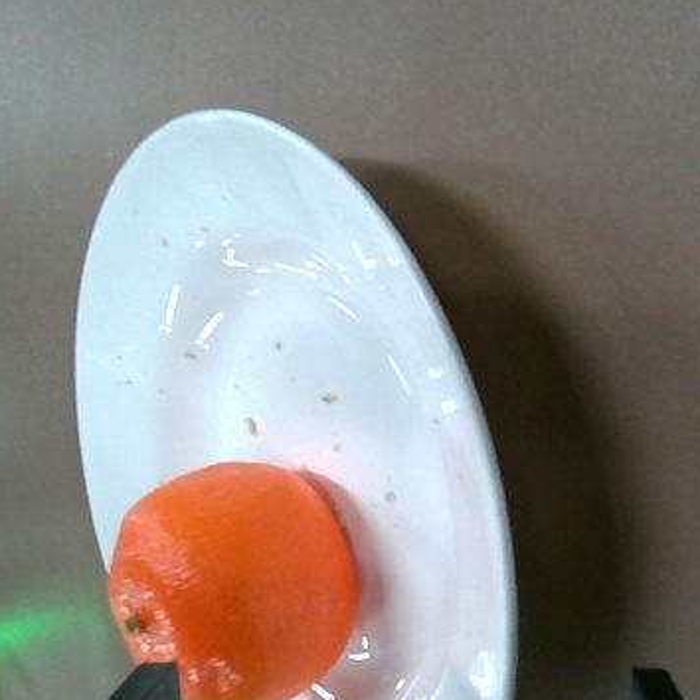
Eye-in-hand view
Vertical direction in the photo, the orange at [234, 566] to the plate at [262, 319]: up.
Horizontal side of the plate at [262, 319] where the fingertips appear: right
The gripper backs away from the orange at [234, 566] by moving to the right.
